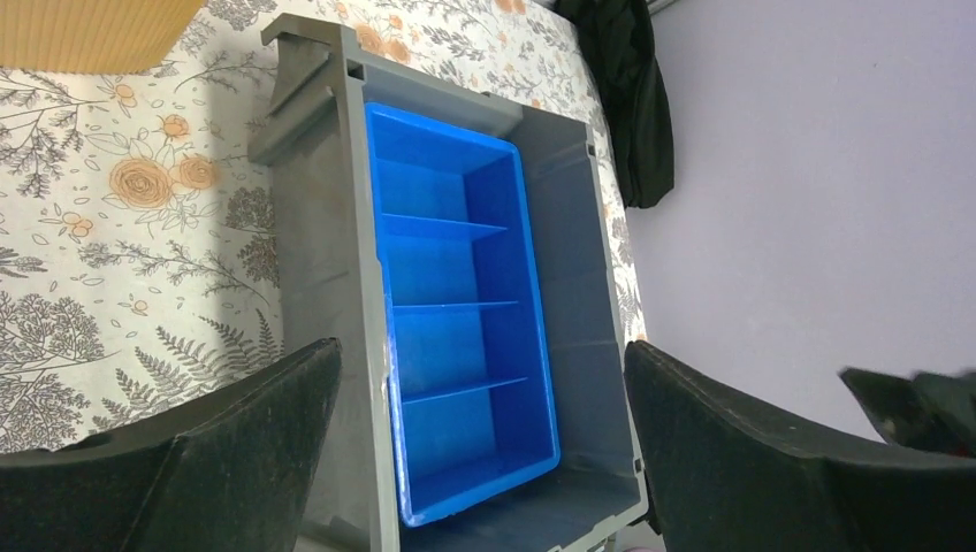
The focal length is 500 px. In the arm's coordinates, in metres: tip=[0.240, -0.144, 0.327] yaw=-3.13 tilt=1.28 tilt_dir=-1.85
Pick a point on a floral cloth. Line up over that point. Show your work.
Floral cloth: pixel (140, 311)
Where the gripper would land: (193, 392)
Gap right in the picture ≈ -0.042 m
Gap up in the picture ≈ 0.055 m
Picture right, in the arm's axes = (cos(yaw), sin(yaw)) = (cos(-3.13), sin(-3.13)) = (-1.000, -0.012)
Picture up, in the arm's axes = (-sin(yaw), cos(yaw)) = (0.012, -1.000)
Move = gap right × picture right + gap up × picture up = -0.042 × (-1.000, -0.012) + 0.055 × (0.012, -1.000) = (0.043, -0.054) m
New position = tip + move = (0.240, -0.144) + (0.043, -0.054) = (0.283, -0.198) m
Distance to move = √(0.043² + (-0.054)²) = 0.069 m
Lined up already (within 0.02 m)? 0.069 ≥ 0.02, so no
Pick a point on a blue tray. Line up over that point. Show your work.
Blue tray: pixel (475, 439)
Where the gripper would land: (193, 392)
Gap right in the picture ≈ 0.285 m
Gap up in the picture ≈ -0.036 m
Picture right, in the arm's axes = (cos(yaw), sin(yaw)) = (cos(-3.13), sin(-3.13)) = (-1.000, -0.012)
Picture up, in the arm's axes = (-sin(yaw), cos(yaw)) = (0.012, -1.000)
Move = gap right × picture right + gap up × picture up = 0.285 × (-1.000, -0.012) + (-0.036) × (0.012, -1.000) = (-0.285, 0.033) m
New position = tip + move = (0.240, -0.144) + (-0.285, 0.033) = (-0.045, -0.111) m
Distance to move = √((-0.285)² + 0.033²) = 0.287 m
Lined up already (within 0.02 m)? 0.287 ≥ 0.02, so no
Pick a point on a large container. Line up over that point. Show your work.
Large container: pixel (561, 512)
Where the gripper would land: (193, 392)
Gap right in the picture ≈ 0.279 m
Gap up in the picture ≈ -0.097 m
Picture right, in the arm's axes = (cos(yaw), sin(yaw)) = (cos(-3.13), sin(-3.13)) = (-1.000, -0.012)
Picture up, in the arm's axes = (-sin(yaw), cos(yaw)) = (0.012, -1.000)
Move = gap right × picture right + gap up × picture up = 0.279 × (-1.000, -0.012) + (-0.097) × (0.012, -1.000) = (-0.280, 0.094) m
New position = tip + move = (0.240, -0.144) + (-0.280, 0.094) = (-0.040, -0.050) m
Distance to move = √((-0.280)² + 0.094²) = 0.295 m
Lined up already (within 0.02 m)? 0.295 ≥ 0.02, so no
